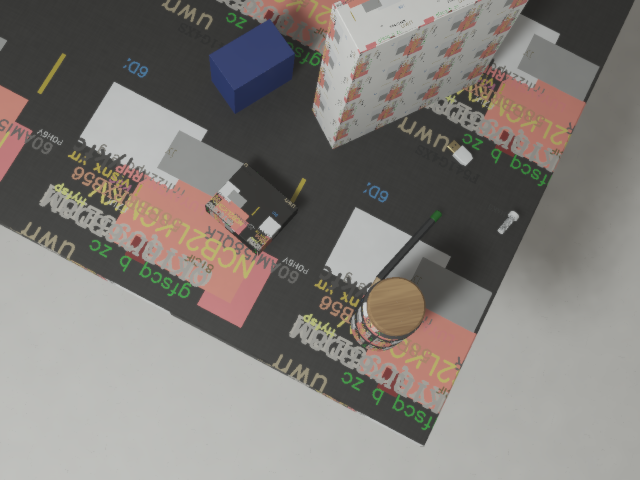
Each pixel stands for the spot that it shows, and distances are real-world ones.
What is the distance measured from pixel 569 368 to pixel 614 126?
53.6 centimetres

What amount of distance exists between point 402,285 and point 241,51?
1.095 feet

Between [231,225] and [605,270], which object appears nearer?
[231,225]

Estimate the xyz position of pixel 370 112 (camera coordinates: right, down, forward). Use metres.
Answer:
(0.057, -0.144, 1.031)

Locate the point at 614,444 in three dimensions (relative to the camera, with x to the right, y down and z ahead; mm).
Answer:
(585, 407, 1814)

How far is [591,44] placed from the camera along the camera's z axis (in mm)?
1160

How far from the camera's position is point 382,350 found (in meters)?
1.039

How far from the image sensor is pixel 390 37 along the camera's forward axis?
84.0 centimetres

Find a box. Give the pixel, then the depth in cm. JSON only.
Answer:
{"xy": [251, 209], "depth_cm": 104.9}

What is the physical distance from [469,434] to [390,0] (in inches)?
45.20

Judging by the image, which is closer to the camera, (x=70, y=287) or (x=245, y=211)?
(x=245, y=211)

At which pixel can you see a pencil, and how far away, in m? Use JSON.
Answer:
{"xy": [407, 247], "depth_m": 1.073}

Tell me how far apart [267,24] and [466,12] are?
0.272 meters

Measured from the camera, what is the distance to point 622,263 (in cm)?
189.9

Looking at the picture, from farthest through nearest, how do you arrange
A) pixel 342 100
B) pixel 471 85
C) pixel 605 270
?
pixel 605 270 > pixel 471 85 > pixel 342 100

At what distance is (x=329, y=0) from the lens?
3.759 ft

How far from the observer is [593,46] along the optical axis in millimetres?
1160

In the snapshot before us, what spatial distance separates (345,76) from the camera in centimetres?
91.2

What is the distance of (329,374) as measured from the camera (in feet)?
3.419
